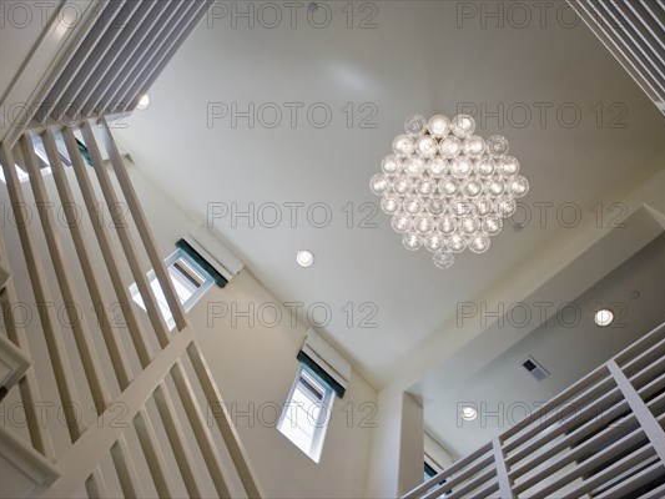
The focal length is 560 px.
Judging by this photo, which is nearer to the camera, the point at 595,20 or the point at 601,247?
the point at 595,20

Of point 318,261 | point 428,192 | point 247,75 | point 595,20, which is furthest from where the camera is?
point 318,261

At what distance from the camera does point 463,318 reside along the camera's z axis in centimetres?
577

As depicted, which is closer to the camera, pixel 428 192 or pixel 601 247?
pixel 428 192

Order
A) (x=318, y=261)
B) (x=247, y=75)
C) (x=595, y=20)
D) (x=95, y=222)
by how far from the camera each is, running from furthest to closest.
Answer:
(x=318, y=261) > (x=247, y=75) > (x=595, y=20) > (x=95, y=222)

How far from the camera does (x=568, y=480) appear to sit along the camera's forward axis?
3036mm

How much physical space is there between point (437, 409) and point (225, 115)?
12.3ft

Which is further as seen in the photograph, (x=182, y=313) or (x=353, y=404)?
(x=353, y=404)

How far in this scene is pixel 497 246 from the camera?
545 centimetres

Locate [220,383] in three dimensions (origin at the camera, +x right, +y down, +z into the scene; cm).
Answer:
(-91, 109, 456)

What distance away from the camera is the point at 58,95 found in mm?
2719

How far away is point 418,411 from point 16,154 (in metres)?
4.52

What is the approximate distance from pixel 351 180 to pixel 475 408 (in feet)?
9.32

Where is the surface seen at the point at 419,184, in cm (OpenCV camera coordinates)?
(63, -47, 406)

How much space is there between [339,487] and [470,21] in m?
4.03

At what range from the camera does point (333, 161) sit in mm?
5231

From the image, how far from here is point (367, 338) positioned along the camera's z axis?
6.05m

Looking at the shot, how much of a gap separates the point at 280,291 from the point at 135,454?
9.01ft

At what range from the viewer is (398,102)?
191 inches

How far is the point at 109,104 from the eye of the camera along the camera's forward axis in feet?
10.7

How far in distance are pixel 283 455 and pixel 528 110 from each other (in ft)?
11.6

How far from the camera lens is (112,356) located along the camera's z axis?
2.01 m

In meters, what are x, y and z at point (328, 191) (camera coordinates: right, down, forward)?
(-0.04, -0.56, 5.40)
